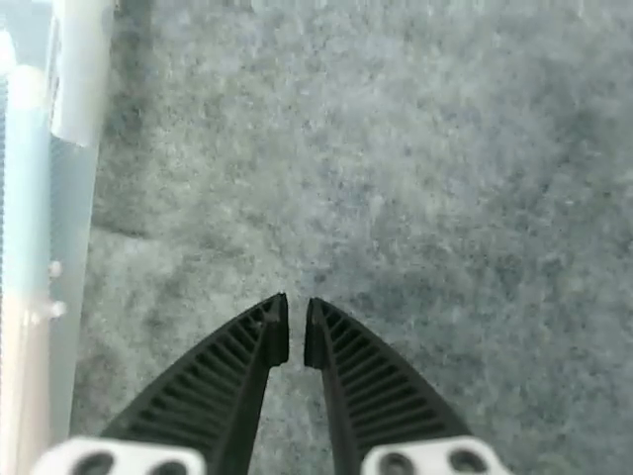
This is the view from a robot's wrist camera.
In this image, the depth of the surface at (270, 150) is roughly 170 mm.
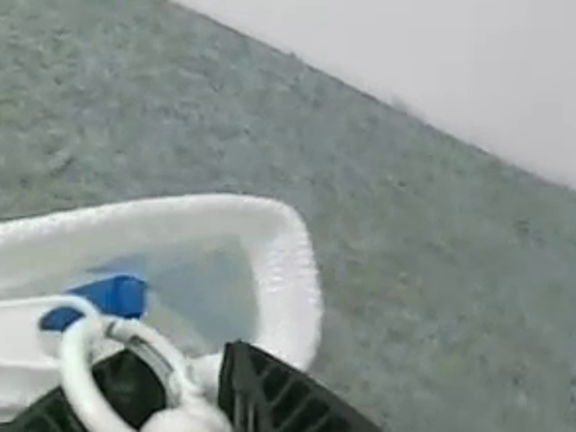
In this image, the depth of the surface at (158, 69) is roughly 465 mm.
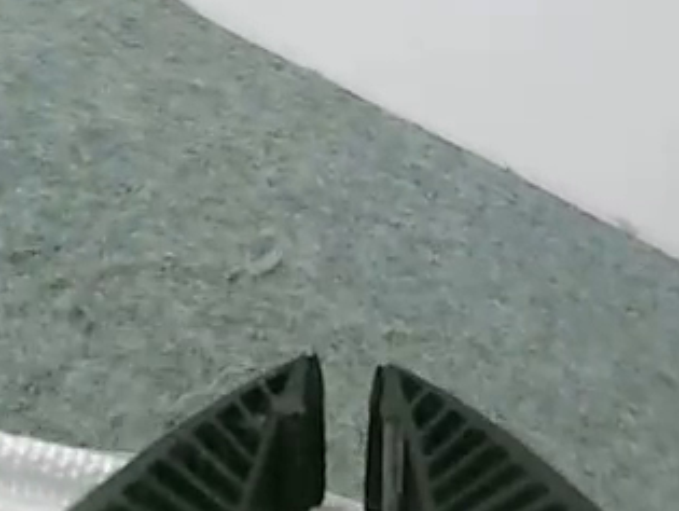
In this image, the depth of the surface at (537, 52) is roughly 492 mm.
